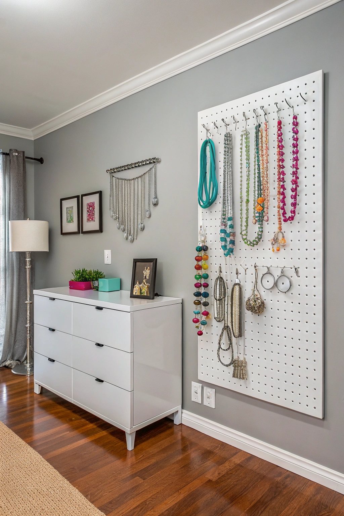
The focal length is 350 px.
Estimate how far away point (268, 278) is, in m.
1.90
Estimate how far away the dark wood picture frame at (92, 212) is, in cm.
297.1
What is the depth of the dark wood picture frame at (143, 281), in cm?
235.9
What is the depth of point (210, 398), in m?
2.19
